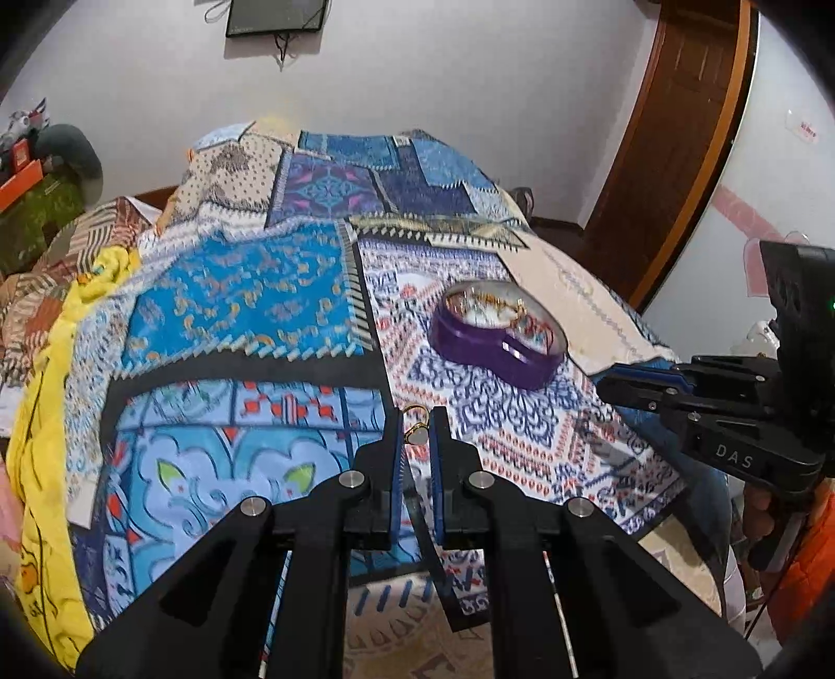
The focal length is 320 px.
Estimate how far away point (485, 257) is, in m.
0.363
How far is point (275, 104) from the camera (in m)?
1.022
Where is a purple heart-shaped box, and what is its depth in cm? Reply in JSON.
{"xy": [499, 348], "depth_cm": 21.4}
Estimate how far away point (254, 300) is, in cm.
23.9
